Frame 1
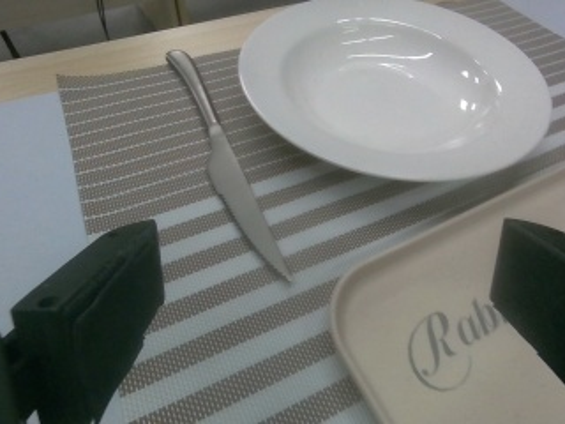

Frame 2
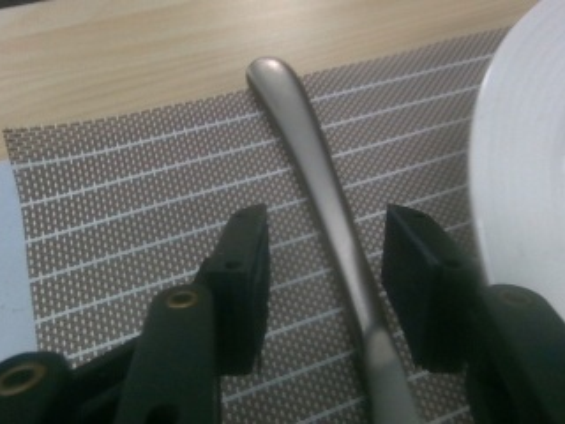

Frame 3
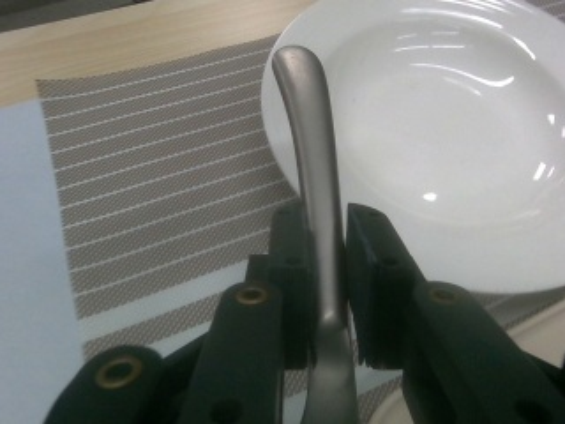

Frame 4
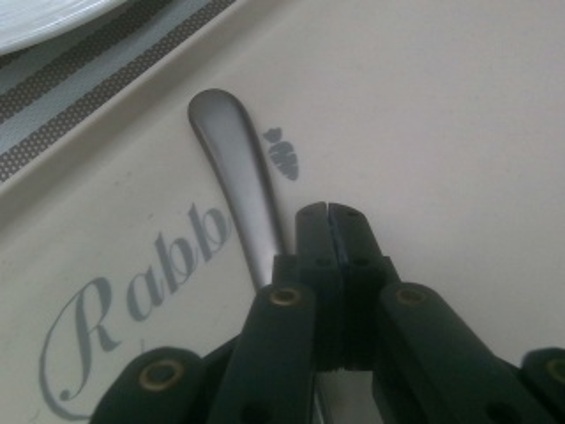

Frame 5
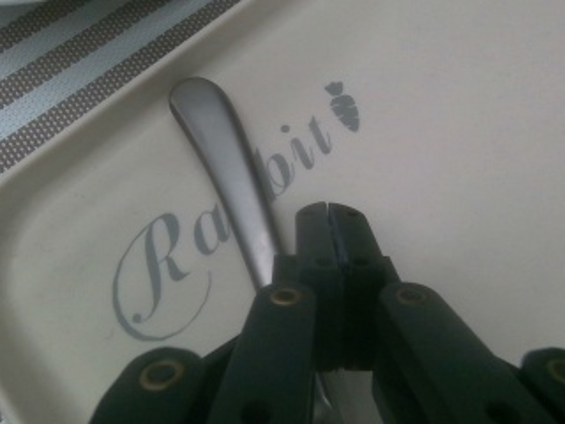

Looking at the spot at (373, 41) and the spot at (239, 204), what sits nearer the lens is the spot at (239, 204).
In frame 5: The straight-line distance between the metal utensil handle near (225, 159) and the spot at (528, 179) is 0.096 m.
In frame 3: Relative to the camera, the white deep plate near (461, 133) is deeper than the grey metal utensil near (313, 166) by 0.130 m.
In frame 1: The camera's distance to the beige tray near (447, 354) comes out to 0.178 m.
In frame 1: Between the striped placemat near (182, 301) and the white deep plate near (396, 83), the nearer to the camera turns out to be the striped placemat.
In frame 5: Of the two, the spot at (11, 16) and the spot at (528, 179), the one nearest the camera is the spot at (528, 179).
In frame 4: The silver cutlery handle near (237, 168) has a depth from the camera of 0.121 m.
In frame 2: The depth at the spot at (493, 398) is 0.062 m.
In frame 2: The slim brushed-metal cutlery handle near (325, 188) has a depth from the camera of 0.127 m.
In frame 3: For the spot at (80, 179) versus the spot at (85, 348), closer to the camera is the spot at (85, 348).
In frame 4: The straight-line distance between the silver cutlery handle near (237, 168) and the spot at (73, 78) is 0.076 m.
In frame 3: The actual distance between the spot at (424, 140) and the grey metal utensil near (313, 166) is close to 0.153 m.
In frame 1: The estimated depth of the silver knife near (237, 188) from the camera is 0.234 m.
